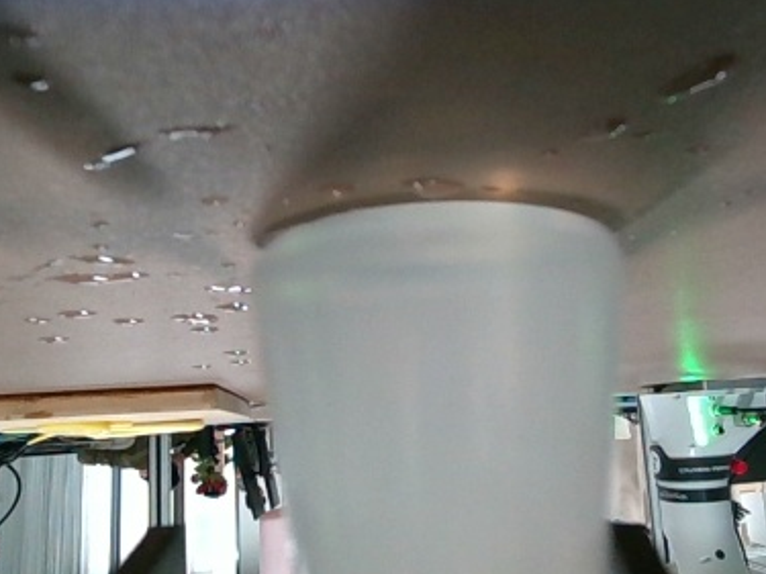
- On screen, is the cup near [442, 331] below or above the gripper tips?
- above
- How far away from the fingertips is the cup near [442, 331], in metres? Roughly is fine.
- 0.06 metres
